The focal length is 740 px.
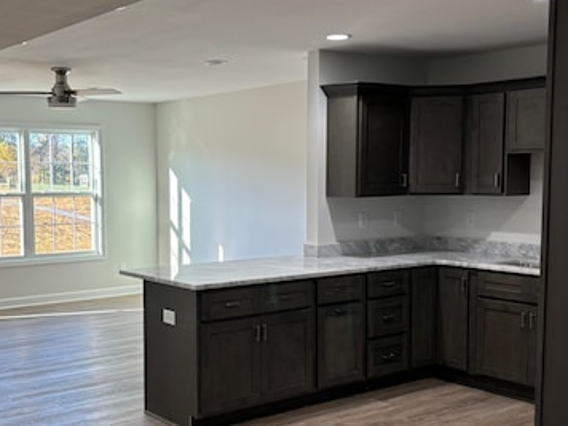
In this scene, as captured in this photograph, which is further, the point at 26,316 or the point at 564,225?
the point at 26,316

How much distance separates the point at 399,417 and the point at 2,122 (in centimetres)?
577

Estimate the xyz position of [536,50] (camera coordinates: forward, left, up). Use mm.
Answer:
(5576, -1813, 1168)

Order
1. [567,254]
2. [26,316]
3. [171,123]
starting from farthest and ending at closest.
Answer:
[171,123]
[26,316]
[567,254]

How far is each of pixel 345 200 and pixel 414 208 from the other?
0.82 m

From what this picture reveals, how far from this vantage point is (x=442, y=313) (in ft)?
18.0

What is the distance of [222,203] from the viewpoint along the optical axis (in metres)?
8.58

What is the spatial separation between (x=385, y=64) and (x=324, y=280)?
197 cm

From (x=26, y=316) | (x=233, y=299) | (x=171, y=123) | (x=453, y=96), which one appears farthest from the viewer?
(x=171, y=123)

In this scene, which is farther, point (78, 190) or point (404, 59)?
point (78, 190)

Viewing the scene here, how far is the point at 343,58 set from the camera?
221 inches

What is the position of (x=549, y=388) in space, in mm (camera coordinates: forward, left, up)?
(2219, -773, -514)

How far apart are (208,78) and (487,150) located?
280cm

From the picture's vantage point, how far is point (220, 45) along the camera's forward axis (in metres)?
5.20

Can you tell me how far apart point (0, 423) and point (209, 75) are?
368 cm

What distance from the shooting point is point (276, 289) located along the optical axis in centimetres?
457

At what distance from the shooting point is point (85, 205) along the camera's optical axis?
9086 mm

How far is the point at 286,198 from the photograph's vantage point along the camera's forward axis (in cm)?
771

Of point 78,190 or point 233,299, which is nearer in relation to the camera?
point 233,299

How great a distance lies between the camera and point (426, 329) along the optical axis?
18.0ft

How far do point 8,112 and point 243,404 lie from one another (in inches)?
210

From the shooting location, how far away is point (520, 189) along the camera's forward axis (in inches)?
218

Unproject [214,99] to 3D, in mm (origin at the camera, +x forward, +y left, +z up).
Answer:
(8619, 809, 1308)
